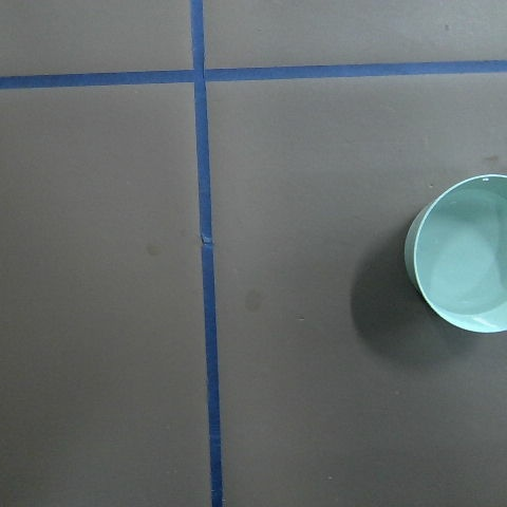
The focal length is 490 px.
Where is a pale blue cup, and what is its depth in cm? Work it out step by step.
Position in the image: (481, 247)
Endpoints: (481, 175), (481, 332)
Apparent size = 332 - 175 = 157 px
Actual size ≈ 12.0 cm
Distance = focal length * actual size / apparent size = 490 * 12.0 / 157 = 37.5 cm
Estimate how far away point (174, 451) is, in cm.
41.0
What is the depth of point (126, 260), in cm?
39.8
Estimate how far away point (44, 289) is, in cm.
39.6
